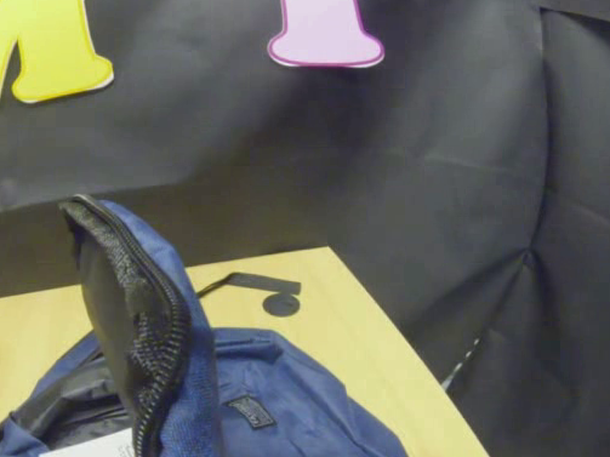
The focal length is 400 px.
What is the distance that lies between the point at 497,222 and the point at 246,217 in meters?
0.54

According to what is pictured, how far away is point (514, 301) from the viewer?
2.767 feet

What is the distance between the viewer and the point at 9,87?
1.481ft

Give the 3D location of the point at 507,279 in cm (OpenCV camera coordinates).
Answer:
(48.4, 9.8, 85.9)

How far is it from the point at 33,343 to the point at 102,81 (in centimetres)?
45.7

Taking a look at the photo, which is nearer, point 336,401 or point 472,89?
point 336,401

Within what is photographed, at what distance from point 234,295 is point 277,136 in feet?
0.97

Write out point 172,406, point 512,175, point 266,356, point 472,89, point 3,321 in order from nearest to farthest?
point 172,406, point 266,356, point 3,321, point 472,89, point 512,175

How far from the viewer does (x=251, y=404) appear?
363 mm

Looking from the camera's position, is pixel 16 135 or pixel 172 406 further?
pixel 16 135

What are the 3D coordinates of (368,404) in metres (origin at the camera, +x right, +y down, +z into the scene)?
(0.084, 0.226, 0.429)

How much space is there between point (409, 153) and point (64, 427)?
702mm

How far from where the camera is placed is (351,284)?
2.233 feet

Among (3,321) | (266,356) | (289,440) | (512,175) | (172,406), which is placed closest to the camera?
(172,406)

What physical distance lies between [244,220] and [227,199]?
55 millimetres

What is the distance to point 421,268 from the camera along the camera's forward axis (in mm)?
824

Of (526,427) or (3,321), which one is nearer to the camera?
(3,321)

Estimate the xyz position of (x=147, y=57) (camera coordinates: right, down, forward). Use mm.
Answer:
(-199, -297, 507)

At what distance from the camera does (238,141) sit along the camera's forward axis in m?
0.61

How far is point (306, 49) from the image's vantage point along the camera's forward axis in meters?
0.56

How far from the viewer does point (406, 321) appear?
874mm

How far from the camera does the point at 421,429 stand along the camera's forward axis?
0.39 meters

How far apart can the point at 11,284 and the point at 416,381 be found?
67.7cm
